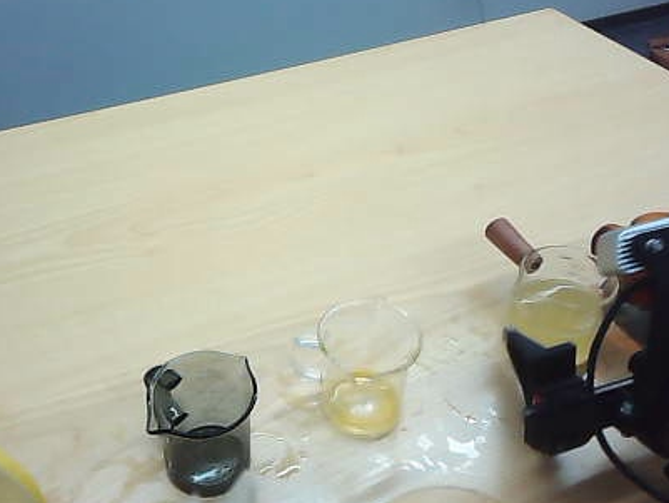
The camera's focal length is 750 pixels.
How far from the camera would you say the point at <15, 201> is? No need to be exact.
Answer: 62cm
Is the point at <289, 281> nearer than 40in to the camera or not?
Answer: yes
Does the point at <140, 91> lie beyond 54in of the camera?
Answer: yes
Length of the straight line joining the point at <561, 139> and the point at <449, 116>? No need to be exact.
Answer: 11cm
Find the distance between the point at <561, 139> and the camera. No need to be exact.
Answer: 73cm
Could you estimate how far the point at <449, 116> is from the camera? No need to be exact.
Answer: 75cm
